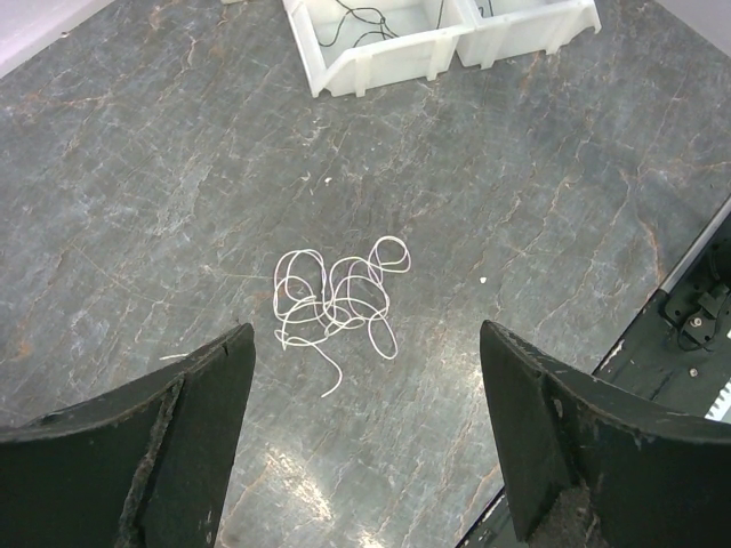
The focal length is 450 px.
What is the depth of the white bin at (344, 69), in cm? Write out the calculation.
Actual size ~ 17.5 cm
Edges: (298, 48), (455, 48)
Size in pixels = 455 - 298 = 157 px
Depth = focal length * actual size / size in pixels = 450 * 17.5 / 157 = 50.2 cm
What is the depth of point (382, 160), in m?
0.511
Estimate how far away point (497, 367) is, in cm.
12.8
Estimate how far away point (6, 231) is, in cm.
46.3
